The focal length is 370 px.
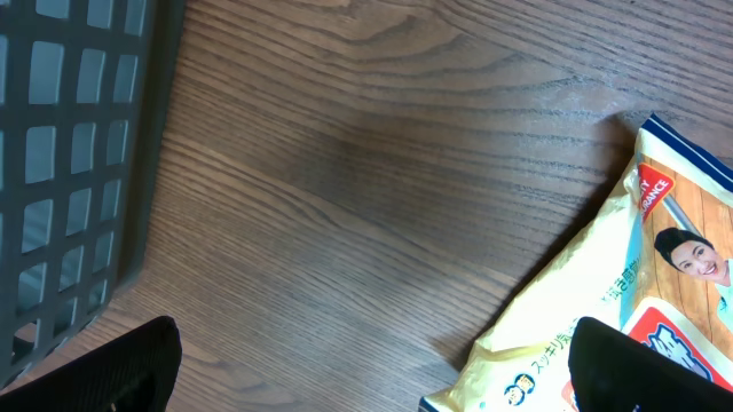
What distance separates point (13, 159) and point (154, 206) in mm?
127

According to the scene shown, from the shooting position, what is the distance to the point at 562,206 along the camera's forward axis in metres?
0.215

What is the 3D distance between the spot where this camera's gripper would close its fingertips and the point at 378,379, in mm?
198

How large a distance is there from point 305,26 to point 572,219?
19.5 centimetres

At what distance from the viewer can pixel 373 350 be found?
0.870 feet

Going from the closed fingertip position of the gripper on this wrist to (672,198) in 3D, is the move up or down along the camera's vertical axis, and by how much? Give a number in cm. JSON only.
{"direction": "up", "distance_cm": 3.8}

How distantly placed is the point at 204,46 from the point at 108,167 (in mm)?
97

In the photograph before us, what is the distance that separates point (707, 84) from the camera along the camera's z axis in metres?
0.187

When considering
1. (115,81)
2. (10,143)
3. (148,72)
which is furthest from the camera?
(148,72)

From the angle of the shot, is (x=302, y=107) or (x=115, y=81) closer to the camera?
(x=115, y=81)

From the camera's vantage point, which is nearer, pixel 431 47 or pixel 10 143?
pixel 10 143

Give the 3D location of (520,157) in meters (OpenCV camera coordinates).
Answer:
(0.088, -0.029, 0.214)

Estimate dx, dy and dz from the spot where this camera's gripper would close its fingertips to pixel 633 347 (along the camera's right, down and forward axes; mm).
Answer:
(55, -5, -21)

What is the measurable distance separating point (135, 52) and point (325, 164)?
0.120 m

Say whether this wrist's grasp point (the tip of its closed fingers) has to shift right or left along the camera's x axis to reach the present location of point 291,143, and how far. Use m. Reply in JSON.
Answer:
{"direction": "left", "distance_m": 0.049}

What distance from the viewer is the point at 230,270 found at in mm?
276

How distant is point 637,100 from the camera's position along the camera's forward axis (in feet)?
0.639

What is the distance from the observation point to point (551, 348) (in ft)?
0.698

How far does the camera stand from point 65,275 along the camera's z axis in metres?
0.206

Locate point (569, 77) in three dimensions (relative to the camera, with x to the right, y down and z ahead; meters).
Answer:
(0.109, -0.070, 0.199)

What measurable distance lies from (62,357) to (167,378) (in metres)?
0.362

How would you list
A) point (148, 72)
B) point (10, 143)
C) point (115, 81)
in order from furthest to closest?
1. point (148, 72)
2. point (115, 81)
3. point (10, 143)

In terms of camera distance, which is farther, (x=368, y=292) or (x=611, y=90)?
(x=368, y=292)

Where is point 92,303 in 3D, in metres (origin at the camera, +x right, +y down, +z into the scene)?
(-0.181, 0.063, 0.240)

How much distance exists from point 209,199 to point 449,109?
177 millimetres

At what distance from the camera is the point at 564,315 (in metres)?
0.212

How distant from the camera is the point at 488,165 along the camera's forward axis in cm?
21.9
